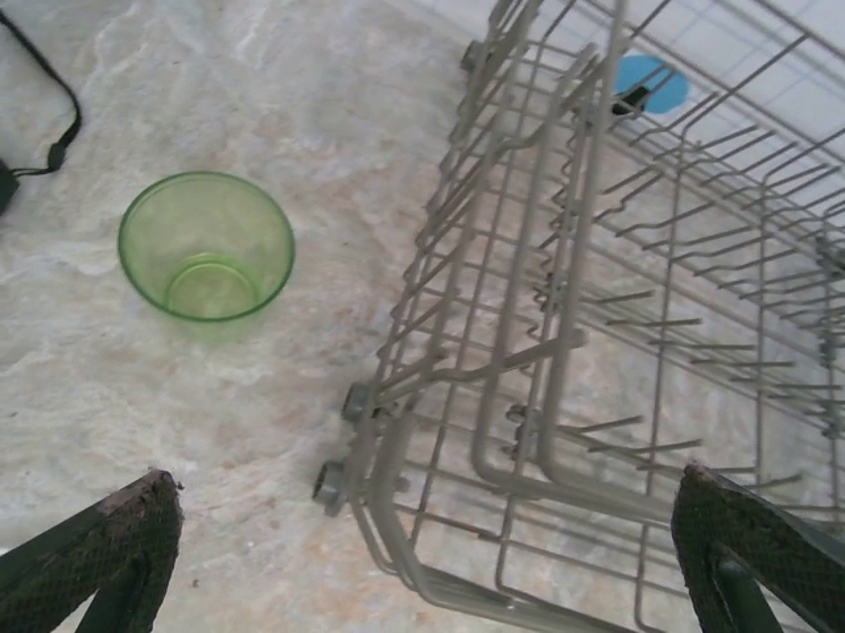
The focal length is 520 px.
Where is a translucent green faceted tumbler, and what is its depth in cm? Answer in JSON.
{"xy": [203, 238], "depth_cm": 34.6}
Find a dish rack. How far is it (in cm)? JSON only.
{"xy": [617, 313], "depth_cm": 46.0}
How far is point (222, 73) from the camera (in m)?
0.395
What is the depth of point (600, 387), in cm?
43.1
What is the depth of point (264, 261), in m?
0.340
